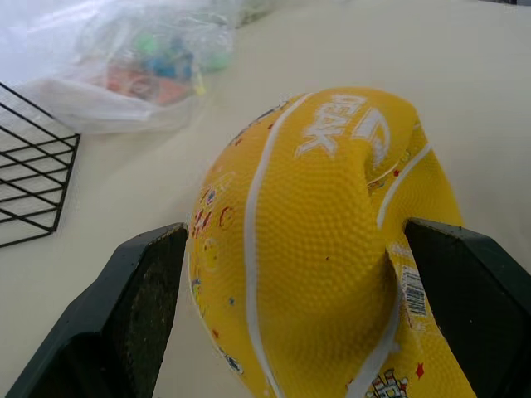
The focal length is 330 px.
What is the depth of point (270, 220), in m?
0.093
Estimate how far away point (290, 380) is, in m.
0.099
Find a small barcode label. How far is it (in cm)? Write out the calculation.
Location: (417, 289)
Opposite edges: (407, 267), (420, 315)
Apparent span = √((420 - 407)² + (315 - 267)²) = 50 px
Real span ≈ 1.4 cm
Distance = focal length · real span / apparent span = 330 · 1.4 / 50 = 9.2 cm
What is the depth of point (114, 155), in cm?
35.9
